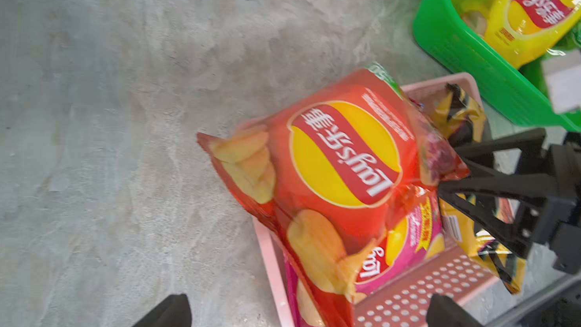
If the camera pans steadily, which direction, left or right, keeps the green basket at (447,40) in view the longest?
Right.
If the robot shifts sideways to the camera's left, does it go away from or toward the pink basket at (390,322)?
Away from.
